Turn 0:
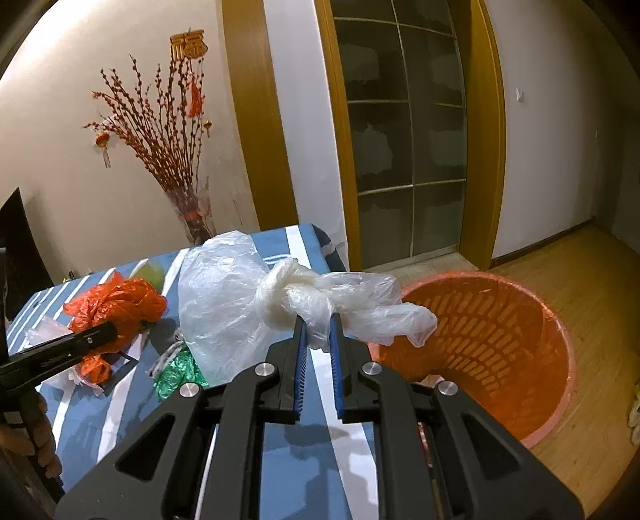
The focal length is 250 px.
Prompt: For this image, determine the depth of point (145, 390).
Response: 20.8 centimeters

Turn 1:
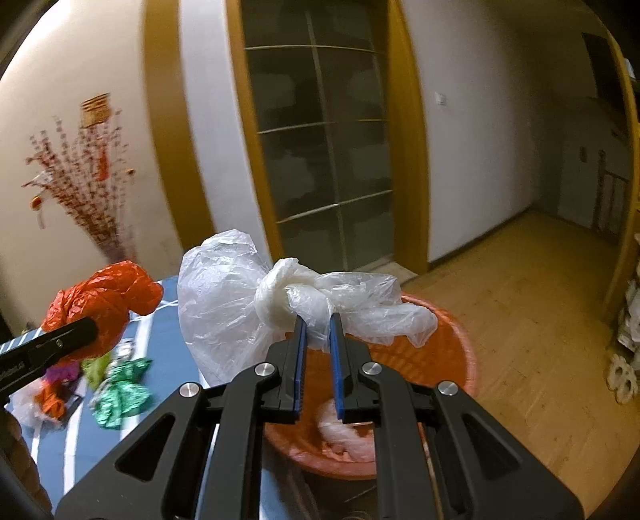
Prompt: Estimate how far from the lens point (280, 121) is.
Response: 117.4 centimeters

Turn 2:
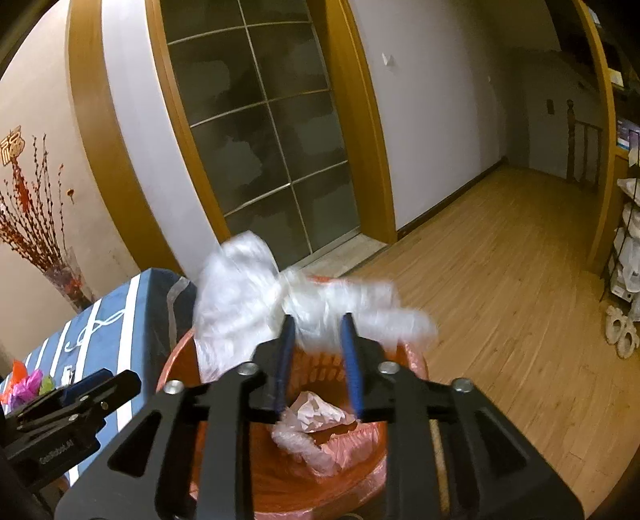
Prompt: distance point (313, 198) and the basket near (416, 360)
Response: 143.3 centimeters

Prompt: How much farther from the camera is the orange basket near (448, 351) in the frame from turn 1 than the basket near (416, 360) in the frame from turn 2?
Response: 10.3 centimeters

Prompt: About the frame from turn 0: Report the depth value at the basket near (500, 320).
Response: 31.6 centimeters

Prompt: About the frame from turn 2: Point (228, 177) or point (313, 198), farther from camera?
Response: point (313, 198)

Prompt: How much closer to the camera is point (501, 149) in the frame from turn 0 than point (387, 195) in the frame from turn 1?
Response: 63.3 centimeters

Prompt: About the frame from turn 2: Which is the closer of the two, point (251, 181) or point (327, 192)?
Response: point (251, 181)

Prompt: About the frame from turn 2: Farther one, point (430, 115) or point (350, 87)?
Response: point (430, 115)

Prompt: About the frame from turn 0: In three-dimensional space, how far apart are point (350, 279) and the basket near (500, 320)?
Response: 34.5 centimeters

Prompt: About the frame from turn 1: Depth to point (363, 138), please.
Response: 142.3 centimeters

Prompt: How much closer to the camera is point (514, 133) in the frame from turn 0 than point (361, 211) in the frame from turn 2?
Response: 70.1 centimeters

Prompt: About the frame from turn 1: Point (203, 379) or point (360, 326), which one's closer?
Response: point (360, 326)

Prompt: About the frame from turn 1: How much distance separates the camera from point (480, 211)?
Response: 181.8 centimeters

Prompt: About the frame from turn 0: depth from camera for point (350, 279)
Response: 13.3 centimeters

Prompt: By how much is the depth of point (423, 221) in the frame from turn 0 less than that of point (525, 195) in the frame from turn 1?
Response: 75.3 centimeters

